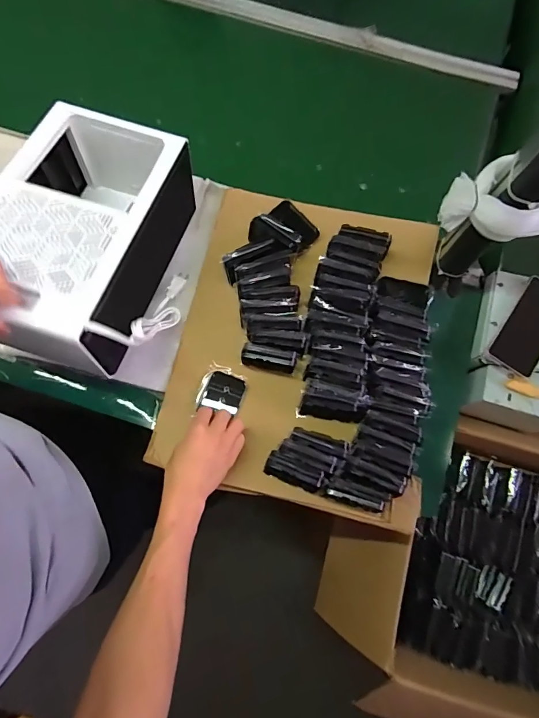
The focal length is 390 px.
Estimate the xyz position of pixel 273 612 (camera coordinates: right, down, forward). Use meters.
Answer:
(0.013, 0.849, 1.318)

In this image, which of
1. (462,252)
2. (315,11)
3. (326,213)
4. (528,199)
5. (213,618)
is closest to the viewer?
(528,199)

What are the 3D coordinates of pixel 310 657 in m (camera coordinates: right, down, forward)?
(0.122, 0.884, 1.165)

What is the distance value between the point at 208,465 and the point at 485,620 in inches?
24.42

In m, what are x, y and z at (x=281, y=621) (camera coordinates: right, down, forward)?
(0.039, 0.858, 1.285)

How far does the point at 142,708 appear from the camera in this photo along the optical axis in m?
0.326

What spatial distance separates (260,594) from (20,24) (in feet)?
5.922

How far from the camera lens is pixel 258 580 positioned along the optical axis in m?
1.410

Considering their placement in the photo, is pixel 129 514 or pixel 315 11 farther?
pixel 315 11

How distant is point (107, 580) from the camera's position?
55.4 cm

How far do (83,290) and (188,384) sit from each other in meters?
0.234

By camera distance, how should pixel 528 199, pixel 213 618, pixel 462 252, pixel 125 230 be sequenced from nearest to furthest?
pixel 528 199, pixel 125 230, pixel 462 252, pixel 213 618

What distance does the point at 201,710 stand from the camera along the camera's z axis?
1.137 metres

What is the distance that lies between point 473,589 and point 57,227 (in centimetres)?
90.7

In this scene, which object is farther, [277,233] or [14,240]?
[277,233]

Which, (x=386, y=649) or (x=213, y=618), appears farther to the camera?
(x=213, y=618)

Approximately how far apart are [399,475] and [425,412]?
0.330 feet

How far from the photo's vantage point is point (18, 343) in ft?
1.861

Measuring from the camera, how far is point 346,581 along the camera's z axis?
722 millimetres

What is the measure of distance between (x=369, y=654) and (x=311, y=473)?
0.345 m

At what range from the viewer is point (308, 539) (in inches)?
56.53

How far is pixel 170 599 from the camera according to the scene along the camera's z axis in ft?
1.320

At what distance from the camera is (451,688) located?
621 mm
